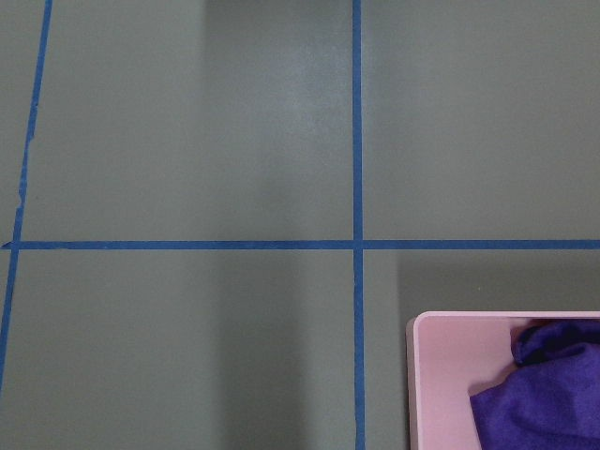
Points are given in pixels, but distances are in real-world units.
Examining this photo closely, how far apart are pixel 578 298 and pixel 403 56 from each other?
0.329 m

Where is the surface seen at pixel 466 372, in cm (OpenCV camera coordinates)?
(16.9, 15.3, 44.4)

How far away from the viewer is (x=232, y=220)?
0.496m

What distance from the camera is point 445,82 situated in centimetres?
50.4

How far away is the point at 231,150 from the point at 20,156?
0.869 feet

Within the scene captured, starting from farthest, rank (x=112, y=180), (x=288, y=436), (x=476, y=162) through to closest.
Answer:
(x=112, y=180)
(x=476, y=162)
(x=288, y=436)

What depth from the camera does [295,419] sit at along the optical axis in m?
0.451

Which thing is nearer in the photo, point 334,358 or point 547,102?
point 334,358

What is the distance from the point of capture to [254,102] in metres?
0.519

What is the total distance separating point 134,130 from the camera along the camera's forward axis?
1.725ft

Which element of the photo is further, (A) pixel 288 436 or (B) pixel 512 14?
(B) pixel 512 14

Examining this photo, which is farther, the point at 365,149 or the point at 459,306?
the point at 365,149

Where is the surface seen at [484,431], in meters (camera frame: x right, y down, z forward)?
(0.178, 0.202, 0.420)

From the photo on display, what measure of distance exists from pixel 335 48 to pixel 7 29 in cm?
43.2

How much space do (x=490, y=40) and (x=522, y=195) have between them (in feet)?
0.618

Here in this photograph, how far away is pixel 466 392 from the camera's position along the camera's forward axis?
442 millimetres

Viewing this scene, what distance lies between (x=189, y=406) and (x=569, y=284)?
420 mm

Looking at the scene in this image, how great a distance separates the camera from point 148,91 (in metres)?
0.534

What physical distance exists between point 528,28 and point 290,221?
1.181 feet

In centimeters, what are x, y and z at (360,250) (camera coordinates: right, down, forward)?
(6.5, 3.0, 47.8)

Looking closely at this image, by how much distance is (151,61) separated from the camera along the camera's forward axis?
0.541 metres

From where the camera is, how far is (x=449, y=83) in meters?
0.503

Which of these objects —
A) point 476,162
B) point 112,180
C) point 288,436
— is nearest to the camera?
point 288,436
